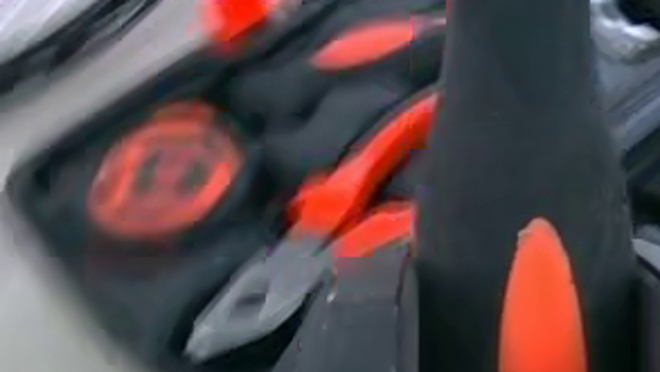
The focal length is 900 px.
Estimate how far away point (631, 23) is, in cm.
33.1
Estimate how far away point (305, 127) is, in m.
0.289
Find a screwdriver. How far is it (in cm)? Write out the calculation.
Position in the image: (523, 222)
Edges: (421, 176), (622, 174)
Apparent size = √((622 − 421)² + (176 − 174)²) = 201 px
Actual size ≈ 2.0 cm
Distance = focal length × actual size / apparent size = 900 × 2.0 / 201 = 9.0 cm
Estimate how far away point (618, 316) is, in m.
0.086
